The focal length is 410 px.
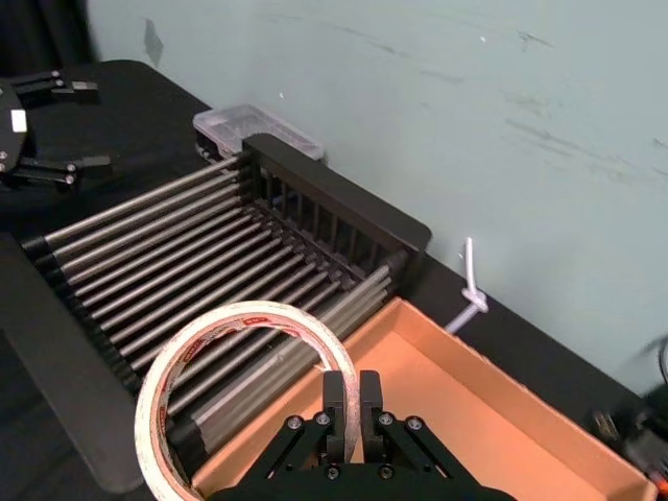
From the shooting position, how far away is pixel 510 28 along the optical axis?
11.51 inches

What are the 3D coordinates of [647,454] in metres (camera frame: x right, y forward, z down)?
(0.200, 0.262, 0.127)

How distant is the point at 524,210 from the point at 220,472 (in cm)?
30.1

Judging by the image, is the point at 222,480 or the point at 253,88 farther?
the point at 253,88

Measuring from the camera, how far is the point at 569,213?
321 millimetres

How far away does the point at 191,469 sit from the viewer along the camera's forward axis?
0.735 feet

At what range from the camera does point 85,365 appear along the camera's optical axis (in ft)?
0.727

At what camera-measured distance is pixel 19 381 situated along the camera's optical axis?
30.1cm

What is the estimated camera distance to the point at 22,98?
327 mm

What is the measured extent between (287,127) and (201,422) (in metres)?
0.387

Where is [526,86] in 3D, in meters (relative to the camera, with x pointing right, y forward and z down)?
(0.141, 0.302, -0.126)

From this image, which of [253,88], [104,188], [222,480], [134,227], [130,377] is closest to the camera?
[222,480]

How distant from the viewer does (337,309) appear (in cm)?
27.6

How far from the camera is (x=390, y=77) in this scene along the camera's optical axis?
38.5 centimetres

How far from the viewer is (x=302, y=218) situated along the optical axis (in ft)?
1.335

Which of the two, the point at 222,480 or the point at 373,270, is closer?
the point at 222,480

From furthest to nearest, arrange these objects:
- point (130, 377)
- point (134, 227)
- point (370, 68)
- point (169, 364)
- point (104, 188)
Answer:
1. point (104, 188)
2. point (370, 68)
3. point (134, 227)
4. point (130, 377)
5. point (169, 364)

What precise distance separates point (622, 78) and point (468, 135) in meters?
0.117

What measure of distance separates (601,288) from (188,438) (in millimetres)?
320

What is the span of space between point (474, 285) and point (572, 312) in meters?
0.086

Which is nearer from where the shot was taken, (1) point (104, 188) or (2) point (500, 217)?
(2) point (500, 217)

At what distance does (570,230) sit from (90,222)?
38.0 centimetres

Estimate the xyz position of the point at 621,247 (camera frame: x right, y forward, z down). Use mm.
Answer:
(213, 304, -7)
